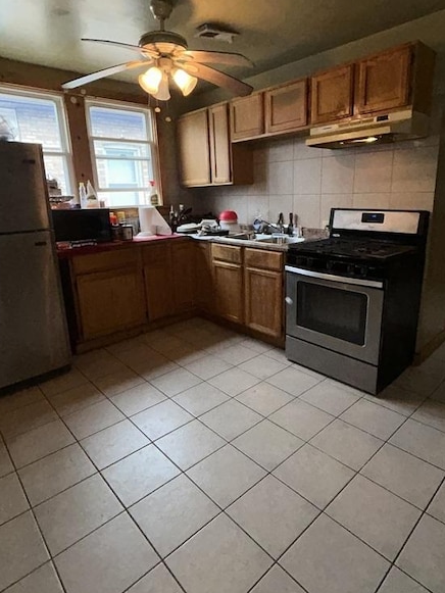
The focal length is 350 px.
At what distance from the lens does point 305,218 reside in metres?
3.24

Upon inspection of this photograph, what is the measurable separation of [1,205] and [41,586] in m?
2.03

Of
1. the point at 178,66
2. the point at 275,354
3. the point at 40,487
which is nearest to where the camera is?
the point at 40,487

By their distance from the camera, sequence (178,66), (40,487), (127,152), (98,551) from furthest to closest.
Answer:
(127,152) > (178,66) > (40,487) > (98,551)

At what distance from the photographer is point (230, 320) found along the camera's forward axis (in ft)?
11.3

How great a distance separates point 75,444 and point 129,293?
1.52m

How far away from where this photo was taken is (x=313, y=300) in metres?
2.56

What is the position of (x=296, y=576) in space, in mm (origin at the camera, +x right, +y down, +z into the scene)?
(271, 1005, 1307)

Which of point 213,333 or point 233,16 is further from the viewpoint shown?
point 213,333

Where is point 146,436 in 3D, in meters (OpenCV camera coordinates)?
(-0.43, 0.79, 2.07)

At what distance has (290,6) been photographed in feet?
6.92

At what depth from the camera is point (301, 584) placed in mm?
1282

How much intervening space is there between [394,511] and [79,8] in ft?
10.8

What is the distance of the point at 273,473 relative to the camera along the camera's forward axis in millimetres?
1755

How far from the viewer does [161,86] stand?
223 centimetres

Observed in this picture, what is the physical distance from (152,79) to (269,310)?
1.92 m

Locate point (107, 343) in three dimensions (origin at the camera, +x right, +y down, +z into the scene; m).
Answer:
(-1.04, 0.42, 3.27)

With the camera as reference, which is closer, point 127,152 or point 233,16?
point 233,16

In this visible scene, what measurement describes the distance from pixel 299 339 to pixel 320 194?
1.34 metres

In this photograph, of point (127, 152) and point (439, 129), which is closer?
point (439, 129)

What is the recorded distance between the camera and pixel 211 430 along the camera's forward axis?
2.08 metres

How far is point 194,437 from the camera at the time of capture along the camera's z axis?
6.67 feet

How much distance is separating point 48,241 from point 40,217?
172 mm
